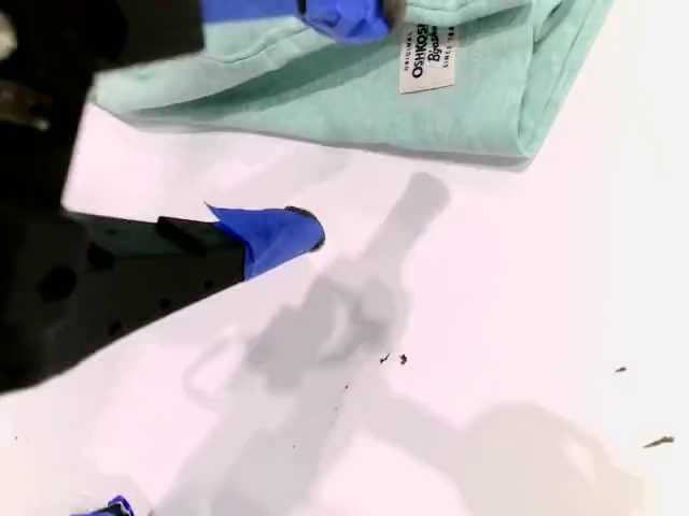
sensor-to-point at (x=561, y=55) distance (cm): 14.3
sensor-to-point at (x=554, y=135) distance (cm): 14.4
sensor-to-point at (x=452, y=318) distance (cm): 15.1
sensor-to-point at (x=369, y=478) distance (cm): 15.8
